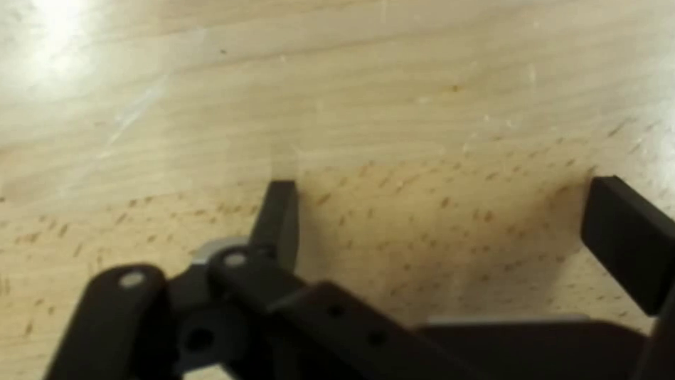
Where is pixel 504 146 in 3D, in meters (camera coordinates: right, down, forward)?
(0.049, -0.013, 0.149)

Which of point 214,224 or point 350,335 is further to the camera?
point 214,224

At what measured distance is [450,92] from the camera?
14.7 cm

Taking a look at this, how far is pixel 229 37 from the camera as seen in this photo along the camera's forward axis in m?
0.15

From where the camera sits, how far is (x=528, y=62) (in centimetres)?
14.4

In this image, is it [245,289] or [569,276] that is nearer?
[245,289]

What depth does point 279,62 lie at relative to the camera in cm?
14.8

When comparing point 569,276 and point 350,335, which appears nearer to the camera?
point 350,335

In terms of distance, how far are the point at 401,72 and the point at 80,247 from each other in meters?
0.11

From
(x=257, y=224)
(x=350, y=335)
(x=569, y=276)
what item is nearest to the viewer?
(x=350, y=335)

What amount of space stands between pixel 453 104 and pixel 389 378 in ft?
0.31

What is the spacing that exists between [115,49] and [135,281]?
0.252 feet

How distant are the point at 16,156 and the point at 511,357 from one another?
0.480 feet

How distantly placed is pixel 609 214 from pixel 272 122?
0.10 meters

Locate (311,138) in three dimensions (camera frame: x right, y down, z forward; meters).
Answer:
(-0.007, -0.015, 0.151)

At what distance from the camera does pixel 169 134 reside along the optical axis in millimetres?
153

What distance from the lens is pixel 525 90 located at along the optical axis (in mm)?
146

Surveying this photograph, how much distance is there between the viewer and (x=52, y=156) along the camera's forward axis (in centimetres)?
15.6

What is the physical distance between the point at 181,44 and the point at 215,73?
12 millimetres

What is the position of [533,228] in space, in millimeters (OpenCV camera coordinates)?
(59, 12, 153)

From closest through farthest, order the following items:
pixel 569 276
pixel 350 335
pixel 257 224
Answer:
pixel 350 335, pixel 257 224, pixel 569 276

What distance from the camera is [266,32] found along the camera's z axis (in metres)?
0.15

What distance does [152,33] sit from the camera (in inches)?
5.82
